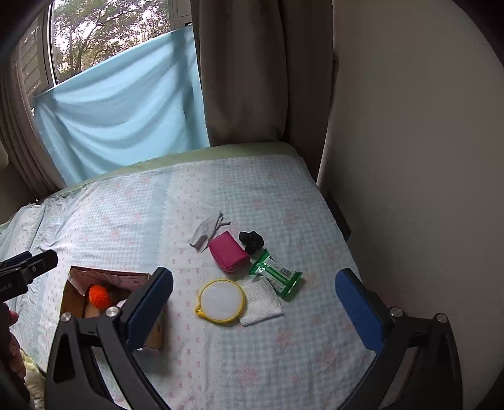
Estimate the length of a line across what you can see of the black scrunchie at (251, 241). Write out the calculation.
Physical size ≈ 5.7 cm
Opposite edges: (247, 232), (257, 251)
Apparent size = √((257 - 247)² + (251 - 232)²) = 21 px
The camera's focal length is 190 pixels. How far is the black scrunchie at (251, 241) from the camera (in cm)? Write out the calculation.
Distance = focal length × physical size / apparent size = 190 × 5.7 / 21 = 51.6 cm
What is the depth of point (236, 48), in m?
0.515
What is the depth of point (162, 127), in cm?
93.6
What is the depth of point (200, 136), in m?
1.047
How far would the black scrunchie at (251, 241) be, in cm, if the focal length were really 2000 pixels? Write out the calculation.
Distance = focal length × physical size / apparent size = 2000 × 5.7 / 21 = 542.9 cm
